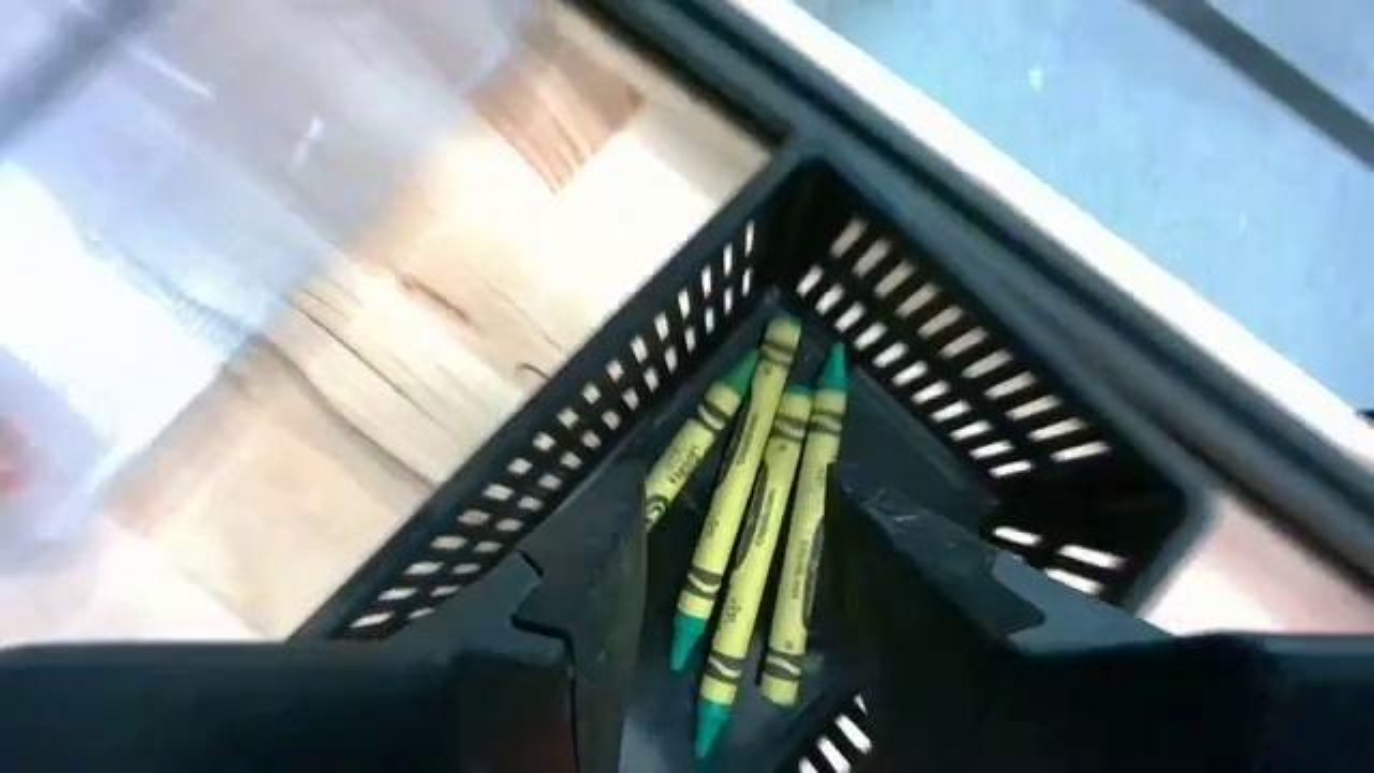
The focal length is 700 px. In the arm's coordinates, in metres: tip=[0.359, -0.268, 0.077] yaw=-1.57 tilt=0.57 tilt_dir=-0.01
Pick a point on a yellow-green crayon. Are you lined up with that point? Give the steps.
Yellow-green crayon: pixel (780, 683)
Going straight down, the gripper lands at: (720, 511)
Offset right in the image ≈ 0.015 m
Offset up in the image ≈ -0.041 m
Image right, in the arm's axes = (cos(yaw), sin(yaw)) = (cos(-1.57), sin(-1.57)) = (0.001, -1.000)
Image up, in the arm's axes = (-sin(yaw), cos(yaw)) = (1.000, 0.001)
Move = offset right * image right + offset up * image up = 0.015 * (0.001, -1.000) + (-0.041) * (1.000, 0.001) = (-0.041, -0.015) m
Target = tip + move = (0.359, -0.268) + (-0.041, -0.015) = (0.318, -0.283) m
Length of the move = sqrt((-0.041)^2 + (-0.015)^2) = 0.044 m
Lined up (within 0.02 m)? 0.044 >= 0.02, so no
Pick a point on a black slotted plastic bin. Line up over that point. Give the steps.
Black slotted plastic bin: pixel (984, 428)
Going straight down, the gripper lands at: (720, 511)
Offset right in the image ≈ 0.064 m
Offset up in the image ≈ 0.020 m
Image right, in the arm's axes = (cos(yaw), sin(yaw)) = (cos(-1.57), sin(-1.57)) = (0.001, -1.000)
Image up, in the arm's axes = (-sin(yaw), cos(yaw)) = (1.000, 0.001)
Move = offset right * image right + offset up * image up = 0.064 * (0.001, -1.000) + 0.020 * (1.000, 0.001) = (0.020, -0.064) m
Target = tip + move = (0.359, -0.268) + (0.020, -0.064) = (0.379, -0.332) m
Length of the move = sqrt(0.020^2 + (-0.064)^2) = 0.067 m
Lined up before the move (within 0.02 m)? 0.067 >= 0.02, so no
